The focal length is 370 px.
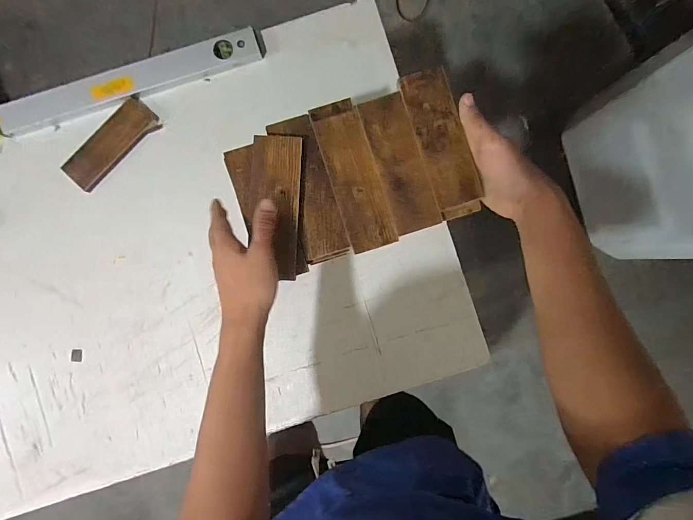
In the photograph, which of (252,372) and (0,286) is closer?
(252,372)

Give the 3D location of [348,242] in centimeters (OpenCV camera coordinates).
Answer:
(0.2, -2.2, 46.5)

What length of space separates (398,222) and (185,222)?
40.4 centimetres

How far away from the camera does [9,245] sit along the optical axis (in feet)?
2.169

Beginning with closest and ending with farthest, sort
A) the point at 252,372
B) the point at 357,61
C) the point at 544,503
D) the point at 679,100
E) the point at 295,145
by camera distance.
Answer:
the point at 252,372
the point at 295,145
the point at 357,61
the point at 679,100
the point at 544,503

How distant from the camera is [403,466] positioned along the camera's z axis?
52.2cm

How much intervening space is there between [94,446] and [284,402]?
0.347 m

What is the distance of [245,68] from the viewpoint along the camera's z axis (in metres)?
0.652

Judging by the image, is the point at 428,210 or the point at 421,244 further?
the point at 421,244

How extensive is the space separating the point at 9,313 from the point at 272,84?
63.1 cm

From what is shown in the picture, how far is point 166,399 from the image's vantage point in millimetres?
660

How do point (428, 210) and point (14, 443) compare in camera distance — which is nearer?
point (428, 210)

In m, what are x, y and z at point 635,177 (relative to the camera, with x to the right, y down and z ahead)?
(0.875, -0.250, 1.107)

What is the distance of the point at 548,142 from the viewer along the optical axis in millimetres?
1425

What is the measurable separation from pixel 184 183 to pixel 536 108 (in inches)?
54.28

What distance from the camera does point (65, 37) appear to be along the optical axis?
1.609 metres

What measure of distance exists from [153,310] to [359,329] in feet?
1.227

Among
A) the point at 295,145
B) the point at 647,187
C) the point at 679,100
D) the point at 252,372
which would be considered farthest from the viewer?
the point at 647,187

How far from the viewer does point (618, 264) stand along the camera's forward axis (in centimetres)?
133.7

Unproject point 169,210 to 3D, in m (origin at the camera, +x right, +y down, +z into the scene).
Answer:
(-0.317, -0.088, 0.657)

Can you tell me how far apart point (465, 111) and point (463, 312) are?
1.210ft

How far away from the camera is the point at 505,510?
145.0 cm

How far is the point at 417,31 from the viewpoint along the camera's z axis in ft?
4.981
